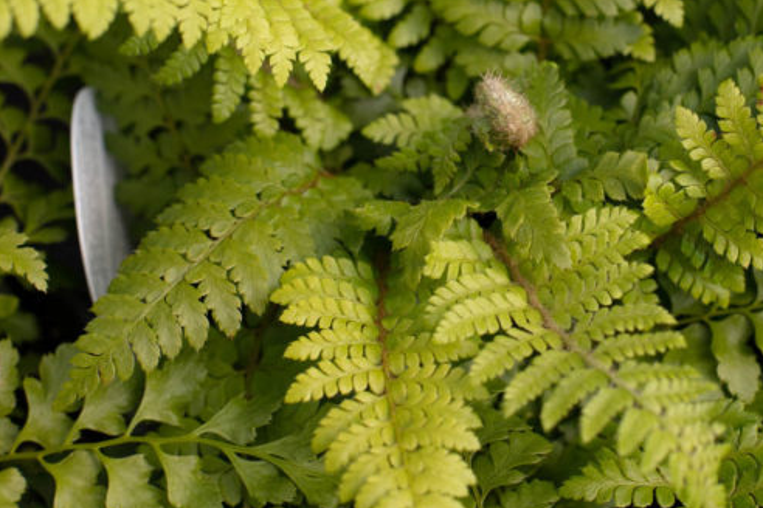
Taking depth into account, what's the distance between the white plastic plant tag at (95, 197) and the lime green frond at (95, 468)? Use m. around 0.076 m
